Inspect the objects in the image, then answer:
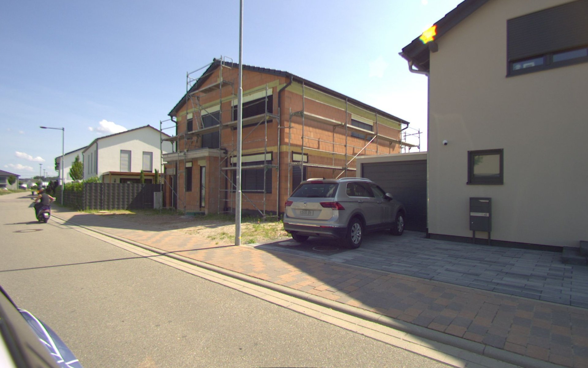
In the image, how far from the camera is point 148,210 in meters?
22.2

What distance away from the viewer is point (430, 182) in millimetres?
8823

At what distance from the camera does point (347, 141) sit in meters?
16.1

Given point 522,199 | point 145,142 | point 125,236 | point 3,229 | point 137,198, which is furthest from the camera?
point 145,142

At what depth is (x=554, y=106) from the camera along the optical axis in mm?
6880

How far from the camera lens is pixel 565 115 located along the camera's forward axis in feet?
22.2

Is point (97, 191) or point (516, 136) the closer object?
point (516, 136)

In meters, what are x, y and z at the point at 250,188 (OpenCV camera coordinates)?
(-1.79, 0.26, 14.26)

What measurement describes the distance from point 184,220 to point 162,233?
4377 millimetres

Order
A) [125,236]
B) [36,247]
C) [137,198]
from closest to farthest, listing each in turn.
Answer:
[36,247], [125,236], [137,198]

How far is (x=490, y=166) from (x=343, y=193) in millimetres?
4204

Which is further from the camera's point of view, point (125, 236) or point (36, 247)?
point (125, 236)

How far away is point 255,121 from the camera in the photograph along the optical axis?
13.0 m

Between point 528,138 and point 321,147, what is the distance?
8.43 m

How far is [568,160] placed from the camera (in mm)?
6705

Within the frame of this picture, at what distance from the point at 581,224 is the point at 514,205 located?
1217 millimetres

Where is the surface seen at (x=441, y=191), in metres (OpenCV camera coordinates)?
(4.23, 0.22, 8.51)

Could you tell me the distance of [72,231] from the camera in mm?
11118

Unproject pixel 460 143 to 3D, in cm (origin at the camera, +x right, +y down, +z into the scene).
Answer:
(458, -101, 820)

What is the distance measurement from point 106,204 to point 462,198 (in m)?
21.0

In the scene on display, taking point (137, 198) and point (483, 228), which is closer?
point (483, 228)

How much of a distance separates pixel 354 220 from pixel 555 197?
4524mm

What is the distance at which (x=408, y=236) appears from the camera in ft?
29.5
